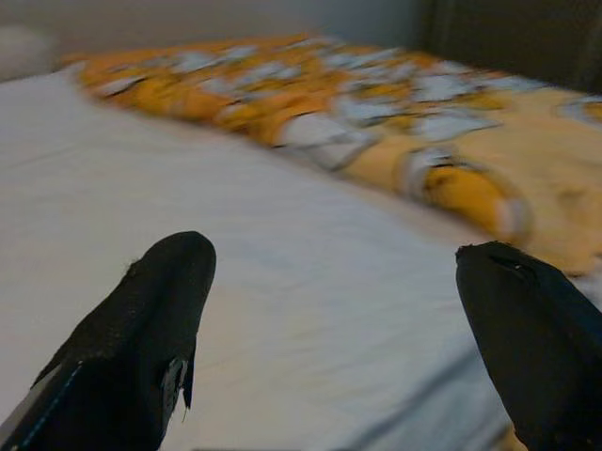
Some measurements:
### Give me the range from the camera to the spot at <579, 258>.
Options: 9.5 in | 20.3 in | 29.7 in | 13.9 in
13.9 in

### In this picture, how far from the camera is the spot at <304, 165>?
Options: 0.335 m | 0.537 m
0.537 m

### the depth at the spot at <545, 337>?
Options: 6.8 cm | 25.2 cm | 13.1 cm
6.8 cm

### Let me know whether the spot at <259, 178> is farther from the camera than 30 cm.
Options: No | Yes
Yes

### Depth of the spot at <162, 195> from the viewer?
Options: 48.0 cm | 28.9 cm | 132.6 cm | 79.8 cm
48.0 cm

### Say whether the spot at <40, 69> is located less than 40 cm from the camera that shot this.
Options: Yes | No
No

